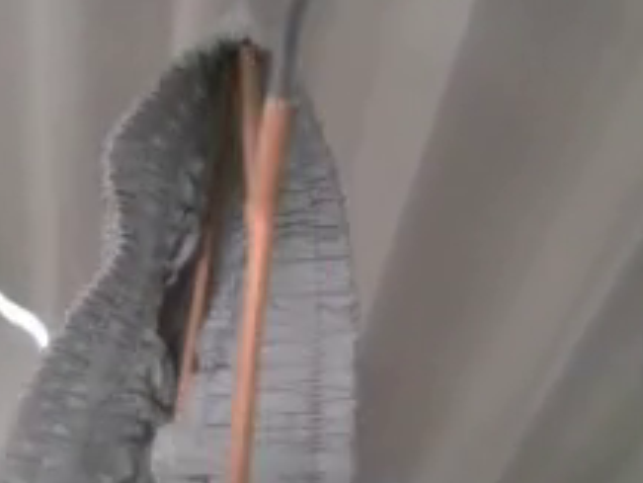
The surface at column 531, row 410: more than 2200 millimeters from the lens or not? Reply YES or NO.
NO
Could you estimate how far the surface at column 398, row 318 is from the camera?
102.1 centimeters
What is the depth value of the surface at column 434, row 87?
84.3 centimeters
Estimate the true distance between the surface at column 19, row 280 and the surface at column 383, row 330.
55.0 centimeters
